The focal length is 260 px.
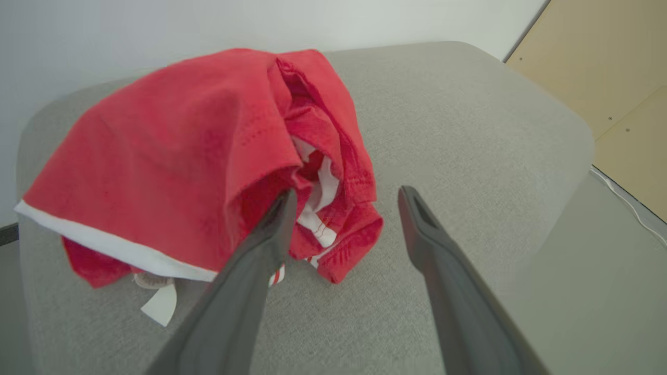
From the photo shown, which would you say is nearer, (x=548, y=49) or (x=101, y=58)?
(x=101, y=58)

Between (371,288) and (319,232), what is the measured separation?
63 millimetres

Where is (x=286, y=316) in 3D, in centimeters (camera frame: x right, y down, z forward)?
(-2.9, 8.0, 15.4)

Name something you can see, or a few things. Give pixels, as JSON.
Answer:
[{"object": "clothing", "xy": [157, 130]}]

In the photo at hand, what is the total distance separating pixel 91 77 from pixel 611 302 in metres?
1.328

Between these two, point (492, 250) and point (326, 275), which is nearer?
point (326, 275)

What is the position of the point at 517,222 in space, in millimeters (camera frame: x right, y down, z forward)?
(187, 40, 261)

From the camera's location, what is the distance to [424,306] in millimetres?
184

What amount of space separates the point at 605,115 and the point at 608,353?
0.900 meters

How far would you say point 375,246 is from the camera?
0.192m

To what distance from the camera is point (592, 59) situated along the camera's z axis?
95.5cm

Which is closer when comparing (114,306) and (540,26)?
(114,306)

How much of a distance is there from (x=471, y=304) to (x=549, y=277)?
2.928 feet

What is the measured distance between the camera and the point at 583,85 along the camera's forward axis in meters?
1.014

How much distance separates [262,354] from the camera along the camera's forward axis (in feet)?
0.478

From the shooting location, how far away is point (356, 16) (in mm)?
533

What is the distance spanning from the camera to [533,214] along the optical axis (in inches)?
10.87

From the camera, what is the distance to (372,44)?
2.032 ft
